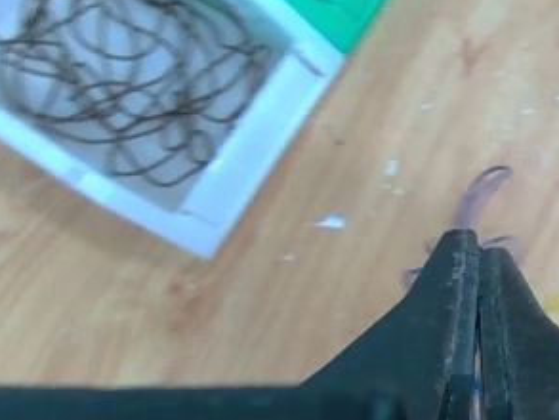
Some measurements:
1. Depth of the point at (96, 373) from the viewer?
0.447 m.
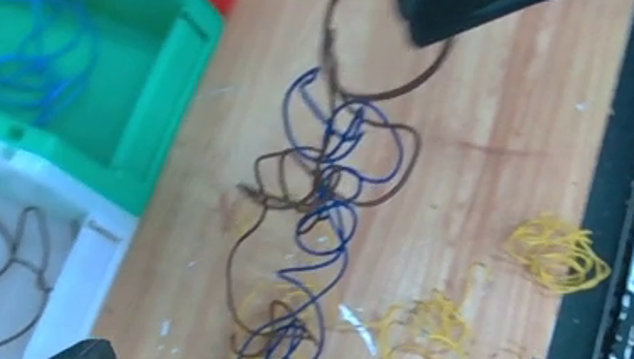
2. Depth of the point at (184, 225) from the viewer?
0.408 m.
